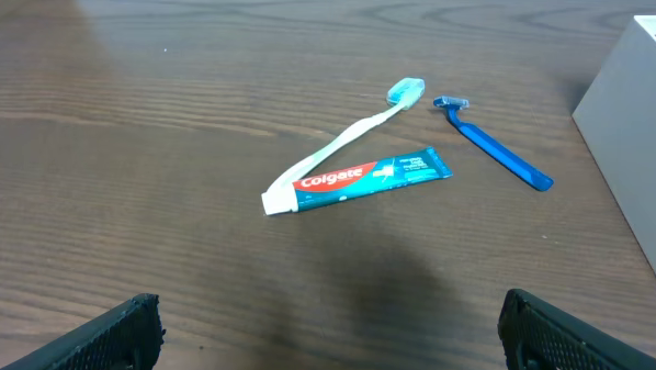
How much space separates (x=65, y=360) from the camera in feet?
0.213

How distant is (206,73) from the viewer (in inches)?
15.44

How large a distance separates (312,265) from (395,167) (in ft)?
0.321

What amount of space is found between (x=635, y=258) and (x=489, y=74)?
0.720 feet

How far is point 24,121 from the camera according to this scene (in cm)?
34.5

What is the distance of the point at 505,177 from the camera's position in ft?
0.929

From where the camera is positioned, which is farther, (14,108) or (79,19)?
(79,19)

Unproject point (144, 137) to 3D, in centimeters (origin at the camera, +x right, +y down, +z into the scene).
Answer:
(-17.0, -4.4, 32.5)

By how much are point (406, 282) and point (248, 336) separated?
103 mm

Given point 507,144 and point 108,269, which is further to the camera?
point 507,144

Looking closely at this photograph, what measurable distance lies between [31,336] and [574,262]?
0.345m

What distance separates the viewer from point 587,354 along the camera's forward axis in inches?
2.53

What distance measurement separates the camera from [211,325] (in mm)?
213

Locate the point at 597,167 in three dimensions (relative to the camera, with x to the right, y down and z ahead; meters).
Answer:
(0.217, -0.014, 0.288)

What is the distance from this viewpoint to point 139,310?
0.088 m

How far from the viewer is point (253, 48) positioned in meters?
0.423

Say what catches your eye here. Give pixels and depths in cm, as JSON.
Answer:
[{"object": "toothpaste", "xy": [360, 179], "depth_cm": 26.7}]

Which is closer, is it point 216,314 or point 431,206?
point 216,314
